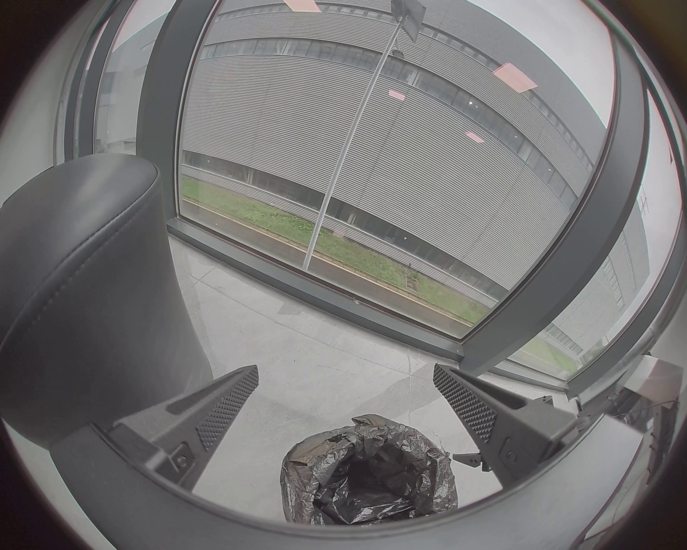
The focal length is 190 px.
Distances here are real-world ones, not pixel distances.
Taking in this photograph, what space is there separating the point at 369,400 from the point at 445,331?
1.419ft

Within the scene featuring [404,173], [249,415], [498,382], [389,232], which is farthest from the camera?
[498,382]

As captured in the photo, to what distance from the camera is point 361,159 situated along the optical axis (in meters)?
0.435

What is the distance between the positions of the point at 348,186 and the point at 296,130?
21.7cm

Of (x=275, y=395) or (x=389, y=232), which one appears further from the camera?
(x=389, y=232)

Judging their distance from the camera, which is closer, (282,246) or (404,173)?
(404,173)

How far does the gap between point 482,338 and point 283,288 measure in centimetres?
76.8

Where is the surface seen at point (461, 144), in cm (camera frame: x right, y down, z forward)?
(29.7, -32.8, 35.4)

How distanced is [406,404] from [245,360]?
47.4 centimetres

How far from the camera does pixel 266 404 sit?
35.7 centimetres

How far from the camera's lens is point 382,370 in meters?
0.537

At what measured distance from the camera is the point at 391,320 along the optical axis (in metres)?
0.657

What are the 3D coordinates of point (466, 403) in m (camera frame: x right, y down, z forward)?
(0.054, 0.056, 0.062)

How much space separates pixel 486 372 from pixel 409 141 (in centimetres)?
97.2

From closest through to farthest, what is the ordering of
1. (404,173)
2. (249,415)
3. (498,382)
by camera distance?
(249,415)
(404,173)
(498,382)

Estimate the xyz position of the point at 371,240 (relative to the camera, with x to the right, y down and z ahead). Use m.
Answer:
(0.085, -0.107, 0.552)

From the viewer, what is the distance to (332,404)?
1.357 ft

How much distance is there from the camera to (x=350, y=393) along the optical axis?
0.449m

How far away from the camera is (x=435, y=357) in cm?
64.4

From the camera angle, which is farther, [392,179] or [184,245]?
[184,245]

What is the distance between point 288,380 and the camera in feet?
1.384

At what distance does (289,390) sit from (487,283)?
69.1 cm

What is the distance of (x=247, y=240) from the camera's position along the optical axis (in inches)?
25.42
